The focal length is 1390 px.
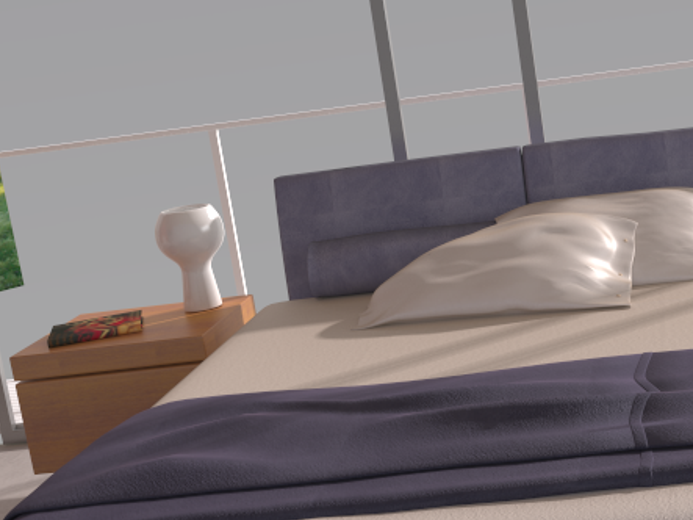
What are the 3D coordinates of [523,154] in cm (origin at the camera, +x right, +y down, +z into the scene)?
(58, -35, 451)

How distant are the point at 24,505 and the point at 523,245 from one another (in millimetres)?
1688

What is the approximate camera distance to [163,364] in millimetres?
4367

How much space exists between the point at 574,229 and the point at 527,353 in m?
0.69

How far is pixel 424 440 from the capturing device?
2.81m

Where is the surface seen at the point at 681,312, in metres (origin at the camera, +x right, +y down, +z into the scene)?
(0.88, 0.14, 3.60)

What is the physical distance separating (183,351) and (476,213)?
1.04 m

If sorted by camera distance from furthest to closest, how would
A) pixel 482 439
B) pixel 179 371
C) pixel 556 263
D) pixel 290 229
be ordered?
pixel 290 229 → pixel 179 371 → pixel 556 263 → pixel 482 439

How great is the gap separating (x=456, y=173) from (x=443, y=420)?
180 centimetres

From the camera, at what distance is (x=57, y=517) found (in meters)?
2.81

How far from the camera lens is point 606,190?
4.44 meters

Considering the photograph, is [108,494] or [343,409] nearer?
[108,494]

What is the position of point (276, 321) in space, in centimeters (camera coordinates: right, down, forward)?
(-21, 19, 432)

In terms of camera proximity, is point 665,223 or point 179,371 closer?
point 665,223

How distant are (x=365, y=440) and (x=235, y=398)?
0.60m

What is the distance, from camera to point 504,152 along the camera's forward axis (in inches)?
178

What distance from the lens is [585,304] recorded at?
3785mm

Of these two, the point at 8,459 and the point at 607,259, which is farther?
the point at 8,459

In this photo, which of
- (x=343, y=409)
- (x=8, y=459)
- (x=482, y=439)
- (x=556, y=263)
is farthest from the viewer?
(x=8, y=459)

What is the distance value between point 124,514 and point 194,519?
0.18 metres

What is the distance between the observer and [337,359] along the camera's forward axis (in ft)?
12.2

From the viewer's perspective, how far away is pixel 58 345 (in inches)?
177

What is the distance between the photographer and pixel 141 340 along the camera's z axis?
14.4 ft
